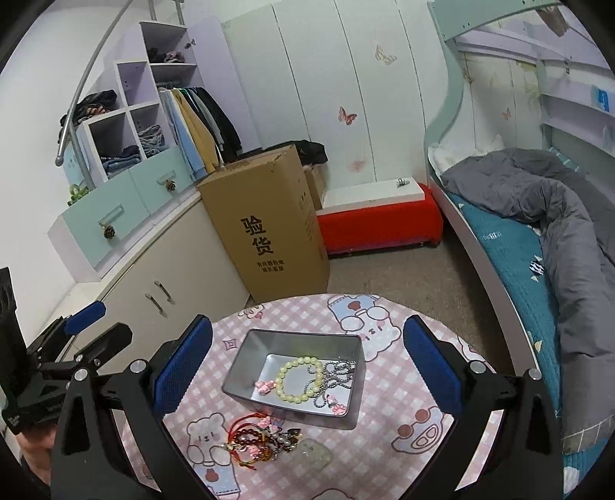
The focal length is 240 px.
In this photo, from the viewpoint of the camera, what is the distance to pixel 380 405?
0.719 ft

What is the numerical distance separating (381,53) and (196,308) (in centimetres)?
176.0

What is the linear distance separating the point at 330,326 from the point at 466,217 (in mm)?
949

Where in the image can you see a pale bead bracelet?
[300,378]

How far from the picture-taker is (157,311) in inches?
29.62

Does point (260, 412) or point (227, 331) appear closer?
point (260, 412)

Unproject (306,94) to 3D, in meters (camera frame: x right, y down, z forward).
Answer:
(-0.005, -1.001, 1.286)

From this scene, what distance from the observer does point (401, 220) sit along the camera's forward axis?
132.5 cm

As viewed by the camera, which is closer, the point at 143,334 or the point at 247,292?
the point at 143,334

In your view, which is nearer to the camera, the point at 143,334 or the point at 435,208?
the point at 143,334

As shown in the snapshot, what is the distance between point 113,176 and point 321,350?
3.260 ft

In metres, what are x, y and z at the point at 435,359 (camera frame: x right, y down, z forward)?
(0.049, 0.042, 0.075)

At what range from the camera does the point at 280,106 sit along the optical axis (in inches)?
53.26

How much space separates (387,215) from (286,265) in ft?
2.116

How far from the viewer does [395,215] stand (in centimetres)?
131.4

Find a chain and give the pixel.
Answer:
(336,378)

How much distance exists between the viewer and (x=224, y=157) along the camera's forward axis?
4.296 ft

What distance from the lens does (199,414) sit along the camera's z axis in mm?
254

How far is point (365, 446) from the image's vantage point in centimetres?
18.3
